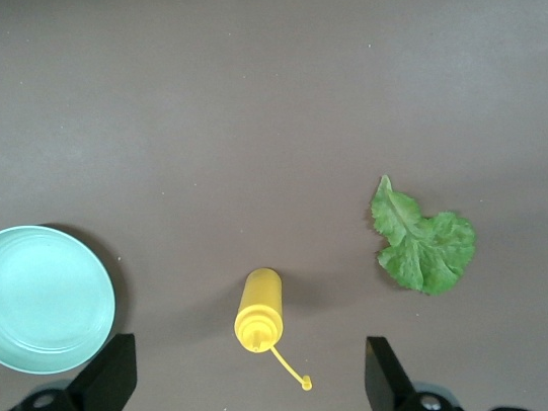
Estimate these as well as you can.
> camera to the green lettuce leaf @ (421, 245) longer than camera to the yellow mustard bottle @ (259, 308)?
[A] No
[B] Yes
[B]
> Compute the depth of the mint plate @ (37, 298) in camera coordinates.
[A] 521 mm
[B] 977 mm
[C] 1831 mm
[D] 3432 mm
[A]
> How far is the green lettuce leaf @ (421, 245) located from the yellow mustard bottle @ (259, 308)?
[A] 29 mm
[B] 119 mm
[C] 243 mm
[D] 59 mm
[C]
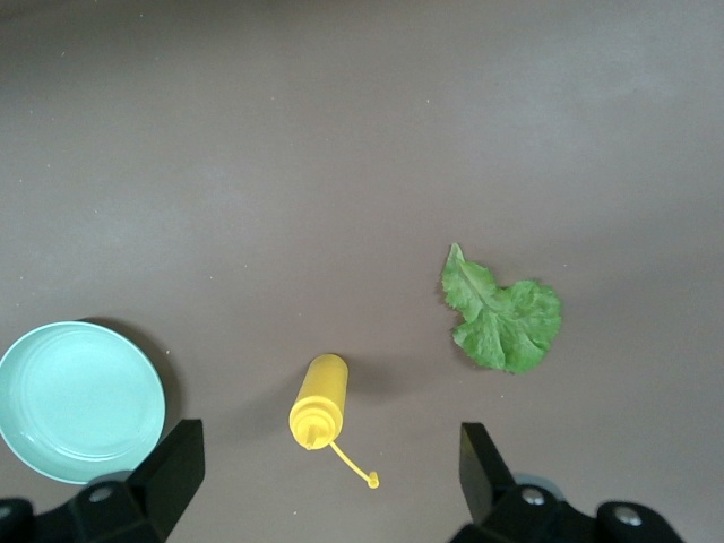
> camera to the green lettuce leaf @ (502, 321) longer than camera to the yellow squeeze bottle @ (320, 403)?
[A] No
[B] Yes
[B]
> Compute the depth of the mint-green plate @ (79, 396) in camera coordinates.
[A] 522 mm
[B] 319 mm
[A]
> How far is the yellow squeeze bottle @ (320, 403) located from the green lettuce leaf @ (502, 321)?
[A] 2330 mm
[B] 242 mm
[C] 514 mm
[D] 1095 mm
[B]
